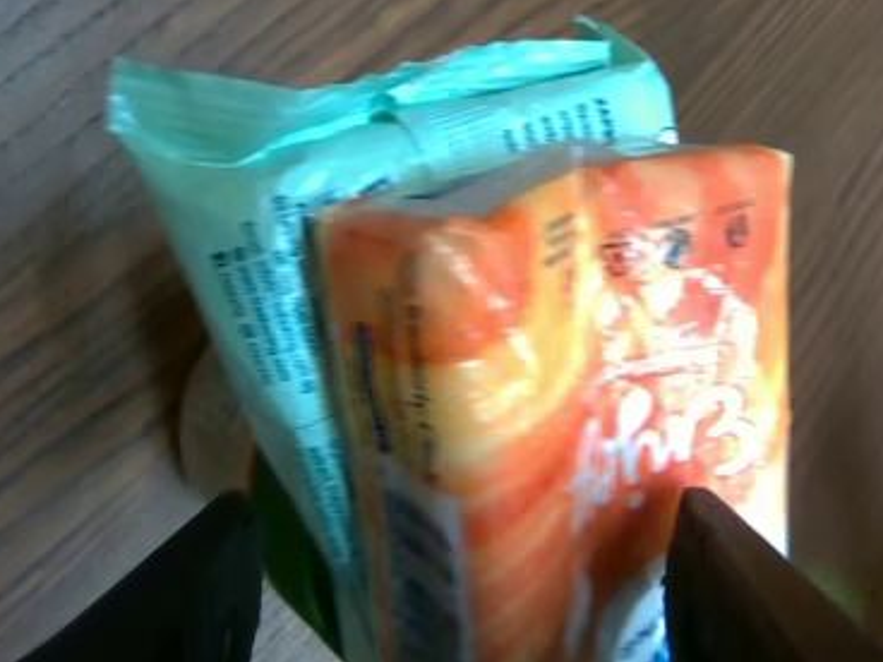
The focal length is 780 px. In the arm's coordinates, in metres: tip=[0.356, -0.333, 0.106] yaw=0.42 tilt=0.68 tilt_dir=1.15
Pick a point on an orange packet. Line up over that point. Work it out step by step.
Orange packet: pixel (557, 310)
Going straight down, the gripper lands at: (443, 531)
Gap right in the image ≈ 0.002 m
Gap up in the image ≈ 0.029 m
Image right, in the arm's axes = (cos(yaw), sin(yaw)) = (cos(0.42), sin(0.42)) = (0.913, 0.408)
Image up, in the arm's axes = (-sin(yaw), cos(yaw)) = (-0.408, 0.913)
Move = gap right * image right + gap up * image up = 0.002 * (0.913, 0.408) + 0.029 * (-0.408, 0.913) = (-0.010, 0.027) m
New position = tip + move = (0.356, -0.333) + (-0.010, 0.027) = (0.346, -0.306) m
Distance to move = sqrt((-0.010)^2 + 0.027^2) = 0.029 m
Lined up already (within 0.02 m)? 0.029 >= 0.02, so no
